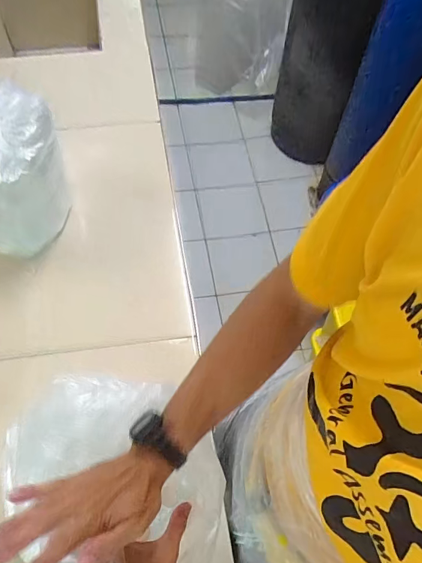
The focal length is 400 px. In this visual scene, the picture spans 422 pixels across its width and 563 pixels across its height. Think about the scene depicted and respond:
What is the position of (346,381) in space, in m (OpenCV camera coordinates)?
(0.117, 0.091, 0.345)

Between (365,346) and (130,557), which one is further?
(130,557)

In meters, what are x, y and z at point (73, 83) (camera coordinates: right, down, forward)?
(-0.439, -0.581, 1.425)

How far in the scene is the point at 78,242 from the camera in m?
1.25

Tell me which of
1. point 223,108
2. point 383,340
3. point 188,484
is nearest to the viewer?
point 383,340

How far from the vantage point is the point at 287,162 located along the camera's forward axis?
234.4 cm

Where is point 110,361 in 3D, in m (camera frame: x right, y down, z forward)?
(-0.202, 0.166, 0.771)

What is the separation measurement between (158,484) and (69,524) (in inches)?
3.82

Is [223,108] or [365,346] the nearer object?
[365,346]

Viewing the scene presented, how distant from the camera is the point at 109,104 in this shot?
1541mm

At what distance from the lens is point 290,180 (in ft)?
7.52

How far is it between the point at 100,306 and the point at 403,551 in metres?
1.23

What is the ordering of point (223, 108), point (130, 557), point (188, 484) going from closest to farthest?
point (130, 557)
point (188, 484)
point (223, 108)

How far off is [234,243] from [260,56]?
1.00 m

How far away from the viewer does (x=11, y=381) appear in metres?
0.72

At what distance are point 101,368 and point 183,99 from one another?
221.9 cm

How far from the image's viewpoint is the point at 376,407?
29.4cm

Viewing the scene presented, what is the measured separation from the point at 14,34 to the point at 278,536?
7.506 feet

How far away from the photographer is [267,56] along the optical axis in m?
2.46

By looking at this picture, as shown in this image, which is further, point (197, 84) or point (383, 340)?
point (197, 84)

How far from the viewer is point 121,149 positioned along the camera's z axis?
113.8 cm

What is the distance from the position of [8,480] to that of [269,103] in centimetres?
260.4

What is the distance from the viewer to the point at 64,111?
1.54 m
